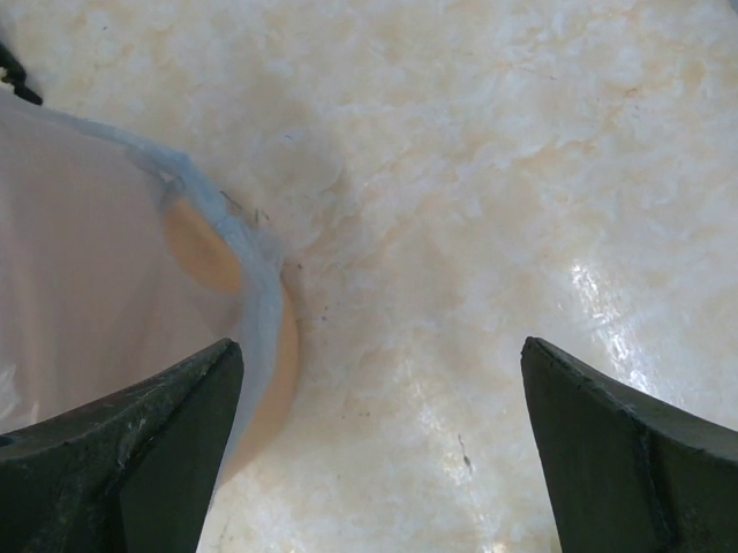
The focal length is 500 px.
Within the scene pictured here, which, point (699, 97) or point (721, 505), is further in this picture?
point (699, 97)

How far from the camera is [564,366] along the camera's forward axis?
115mm

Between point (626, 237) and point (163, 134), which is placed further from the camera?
point (163, 134)

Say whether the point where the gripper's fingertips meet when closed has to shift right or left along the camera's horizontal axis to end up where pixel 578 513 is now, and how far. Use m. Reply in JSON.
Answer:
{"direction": "right", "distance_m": 0.041}

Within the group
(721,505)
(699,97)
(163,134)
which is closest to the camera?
(721,505)

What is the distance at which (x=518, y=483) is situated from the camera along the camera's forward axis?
1.070ft

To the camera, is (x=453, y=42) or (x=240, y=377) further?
(x=453, y=42)

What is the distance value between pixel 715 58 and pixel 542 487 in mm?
306

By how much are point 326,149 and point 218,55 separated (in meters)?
0.125

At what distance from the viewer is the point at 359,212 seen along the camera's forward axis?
1.209ft

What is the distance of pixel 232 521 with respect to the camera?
1.234 feet

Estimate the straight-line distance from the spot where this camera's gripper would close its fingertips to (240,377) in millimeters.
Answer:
42

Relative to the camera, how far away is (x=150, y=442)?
93mm

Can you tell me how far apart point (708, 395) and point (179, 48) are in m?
0.469

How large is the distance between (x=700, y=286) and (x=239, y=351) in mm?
297

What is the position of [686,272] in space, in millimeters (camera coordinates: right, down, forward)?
(205, -3, 309)

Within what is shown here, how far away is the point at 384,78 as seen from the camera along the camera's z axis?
1.216 ft

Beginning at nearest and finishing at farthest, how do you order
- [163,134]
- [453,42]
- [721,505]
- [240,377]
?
[721,505]
[240,377]
[453,42]
[163,134]

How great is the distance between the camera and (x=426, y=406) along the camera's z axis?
346mm

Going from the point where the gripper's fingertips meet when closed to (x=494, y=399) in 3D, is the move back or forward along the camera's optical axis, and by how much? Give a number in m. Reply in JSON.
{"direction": "forward", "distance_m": 0.185}

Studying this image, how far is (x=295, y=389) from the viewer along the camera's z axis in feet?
1.217

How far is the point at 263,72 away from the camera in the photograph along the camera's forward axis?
39.6 centimetres

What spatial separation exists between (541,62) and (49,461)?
36.4cm

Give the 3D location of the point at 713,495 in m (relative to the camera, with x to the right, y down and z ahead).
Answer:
(0.043, 0.028, 0.060)

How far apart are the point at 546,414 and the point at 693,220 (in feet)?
0.845

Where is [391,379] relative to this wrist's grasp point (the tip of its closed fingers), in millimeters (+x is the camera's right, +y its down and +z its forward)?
(12, 52, 204)

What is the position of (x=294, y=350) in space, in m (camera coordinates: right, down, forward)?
(-0.054, 0.054, 0.367)
